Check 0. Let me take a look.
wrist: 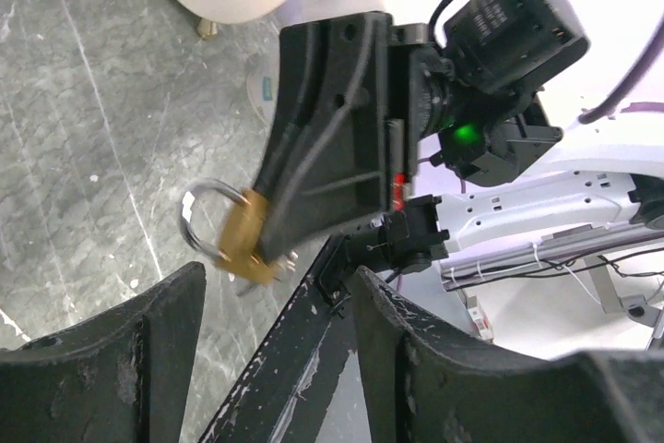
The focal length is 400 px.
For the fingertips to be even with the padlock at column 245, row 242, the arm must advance 2 cm.
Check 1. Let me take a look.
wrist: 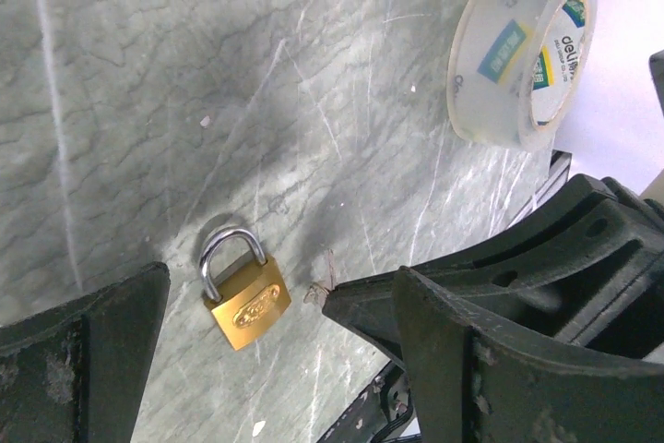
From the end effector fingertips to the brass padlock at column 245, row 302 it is 3 cm.
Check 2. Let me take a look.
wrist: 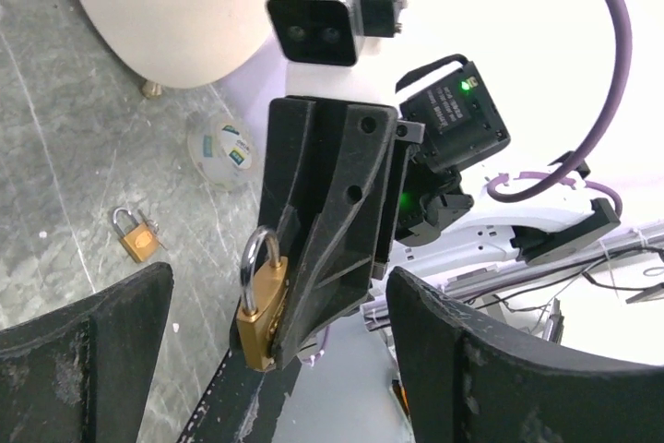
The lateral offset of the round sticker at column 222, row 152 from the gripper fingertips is 10 cm to the left.
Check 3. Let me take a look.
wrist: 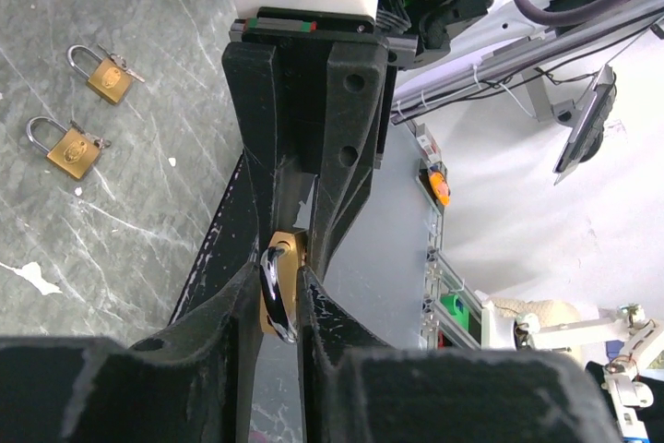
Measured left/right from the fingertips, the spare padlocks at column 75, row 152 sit 19 cm to the left.
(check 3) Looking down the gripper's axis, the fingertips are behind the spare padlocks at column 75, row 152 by 18 cm.
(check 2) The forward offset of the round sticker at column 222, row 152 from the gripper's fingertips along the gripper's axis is 35 cm.
